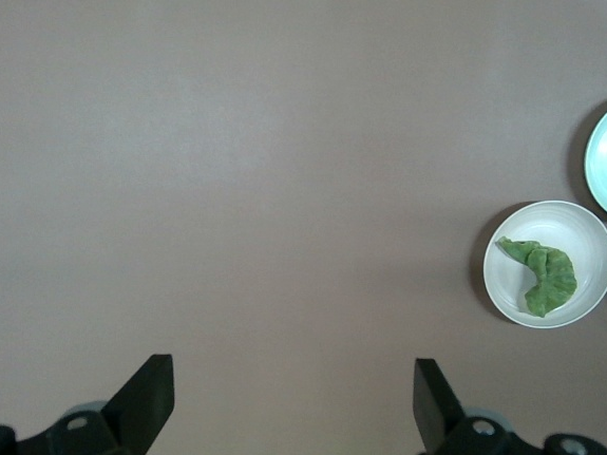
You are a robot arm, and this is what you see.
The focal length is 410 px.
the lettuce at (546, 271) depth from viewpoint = 0.608 metres
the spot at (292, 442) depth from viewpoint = 0.686 metres
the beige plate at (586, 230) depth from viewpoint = 0.601 metres
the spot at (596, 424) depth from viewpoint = 0.655 metres
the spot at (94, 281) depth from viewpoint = 0.664 metres
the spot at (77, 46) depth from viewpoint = 0.614 metres
